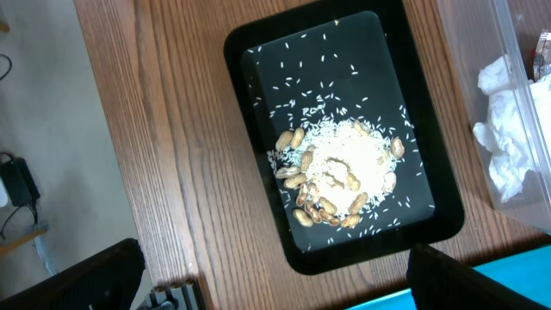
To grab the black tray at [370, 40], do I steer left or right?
For alignment with the black tray at [370, 40], the direction of travel is right.
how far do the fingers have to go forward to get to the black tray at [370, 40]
Along the tool axis, the black tray at [370, 40] sits beyond the tool tip by 27.3 centimeters.
